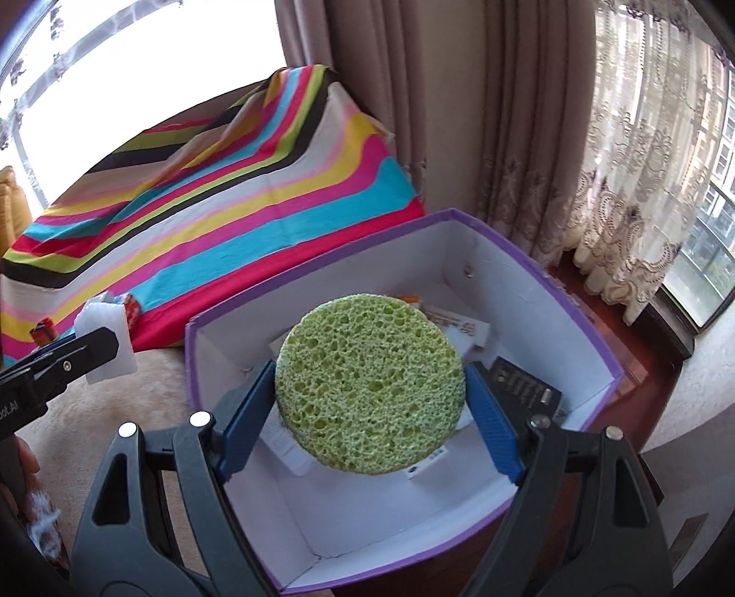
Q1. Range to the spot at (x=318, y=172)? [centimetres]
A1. 39.1 cm from the camera.

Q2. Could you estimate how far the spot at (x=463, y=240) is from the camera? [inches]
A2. Roughly 11.6 in from the viewpoint.

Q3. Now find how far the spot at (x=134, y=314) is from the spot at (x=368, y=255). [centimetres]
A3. Approximately 26.5 cm.

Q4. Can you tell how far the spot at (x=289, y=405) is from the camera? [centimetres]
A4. Its depth is about 9.8 cm.

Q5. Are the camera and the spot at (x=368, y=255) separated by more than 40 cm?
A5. No

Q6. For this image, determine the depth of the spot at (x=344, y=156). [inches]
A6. Approximately 14.4 in.

